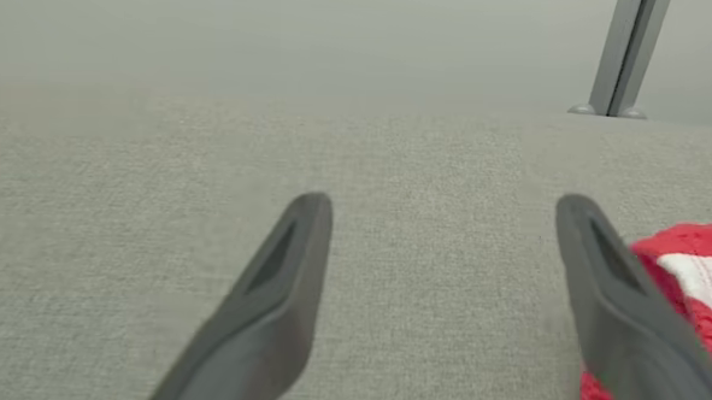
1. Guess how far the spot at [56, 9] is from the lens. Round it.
The camera sees the spot at [56, 9] at a depth of 77 cm.
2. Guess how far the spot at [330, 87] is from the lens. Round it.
The camera sees the spot at [330, 87] at a depth of 78 cm.
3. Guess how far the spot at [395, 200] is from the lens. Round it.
The camera sees the spot at [395, 200] at a depth of 34 cm.
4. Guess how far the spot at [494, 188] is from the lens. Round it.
The camera sees the spot at [494, 188] at a depth of 35 cm.
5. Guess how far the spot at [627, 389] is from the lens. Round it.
The camera sees the spot at [627, 389] at a depth of 7 cm.
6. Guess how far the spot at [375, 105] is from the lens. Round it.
The camera sees the spot at [375, 105] at a depth of 45 cm.
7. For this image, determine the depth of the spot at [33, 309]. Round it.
The camera is separated from the spot at [33, 309] by 28 cm.
